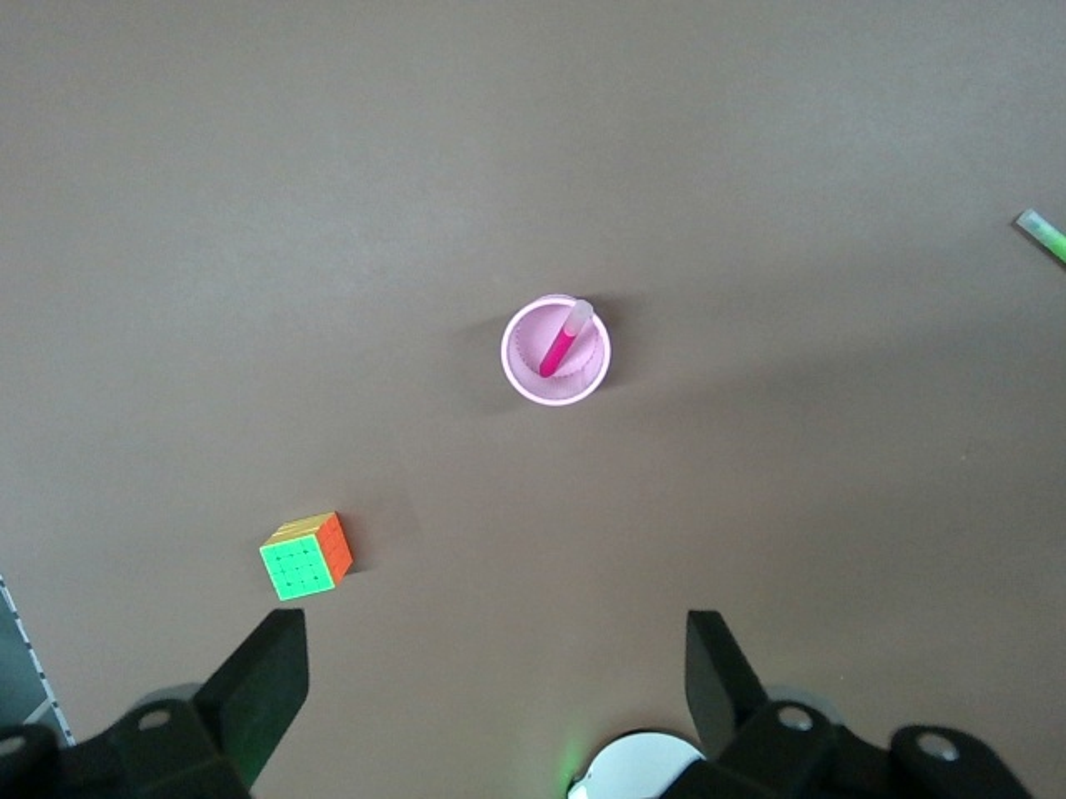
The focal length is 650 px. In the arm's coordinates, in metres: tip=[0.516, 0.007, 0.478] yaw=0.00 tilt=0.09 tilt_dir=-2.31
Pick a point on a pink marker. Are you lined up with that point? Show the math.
Pink marker: at (583, 312)
Where the gripper would land: (554, 407)
Error right in the image: about 0.025 m
Error up in the image: about 0.079 m
Image right, in the arm's axes = (cos(yaw), sin(yaw)) = (cos(0.00), sin(0.00)) = (1.000, 0.000)
Image up, in the arm's axes = (-sin(yaw), cos(yaw)) = (0.000, 1.000)
Move = error right * image right + error up * image up = 0.025 * (1.000, 0.000) + 0.079 * (0.000, 1.000) = (0.025, 0.079) m
Target = tip + move = (0.516, 0.007) + (0.025, 0.079) = (0.541, 0.086) m
Length of the move = sqrt(0.025^2 + 0.079^2) = 0.083 m
Lined up (within 0.02 m)? 0.083 >= 0.02, so no
